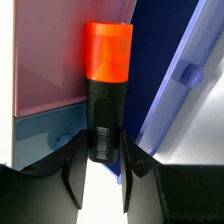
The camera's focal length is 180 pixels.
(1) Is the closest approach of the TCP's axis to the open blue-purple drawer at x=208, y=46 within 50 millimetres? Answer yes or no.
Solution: no
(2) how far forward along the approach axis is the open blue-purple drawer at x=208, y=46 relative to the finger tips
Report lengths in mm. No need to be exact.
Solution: approximately 62 millimetres
